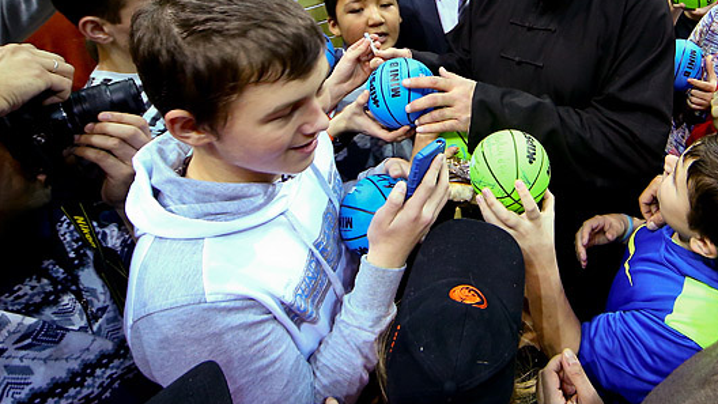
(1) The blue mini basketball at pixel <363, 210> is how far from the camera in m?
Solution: 0.814 meters
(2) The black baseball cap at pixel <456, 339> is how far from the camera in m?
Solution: 0.507 meters
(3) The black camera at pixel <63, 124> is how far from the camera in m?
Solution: 0.683 meters
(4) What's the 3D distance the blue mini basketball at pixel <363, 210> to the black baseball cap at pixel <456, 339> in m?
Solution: 0.336 meters
